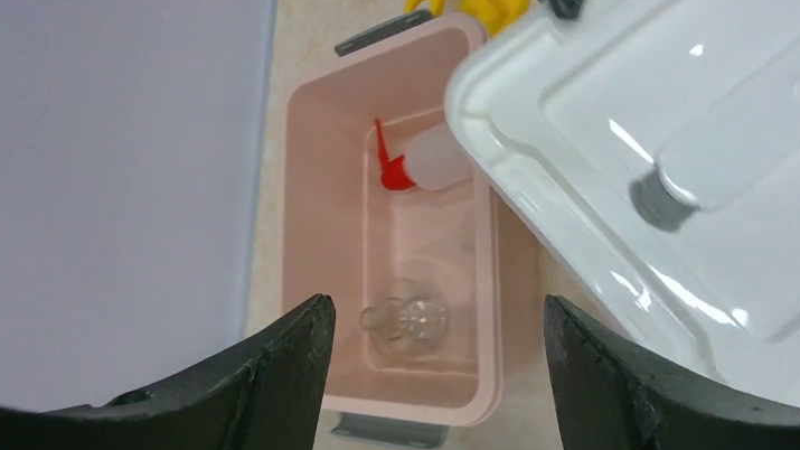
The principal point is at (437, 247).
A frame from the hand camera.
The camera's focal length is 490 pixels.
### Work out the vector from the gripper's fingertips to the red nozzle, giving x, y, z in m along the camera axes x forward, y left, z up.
(0.356, 0.053, 0.103)

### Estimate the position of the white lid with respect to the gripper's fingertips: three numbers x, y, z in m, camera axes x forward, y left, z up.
(0.084, -0.136, 0.068)

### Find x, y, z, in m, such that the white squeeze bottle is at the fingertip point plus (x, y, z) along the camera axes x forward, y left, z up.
(0.308, -0.006, 0.105)

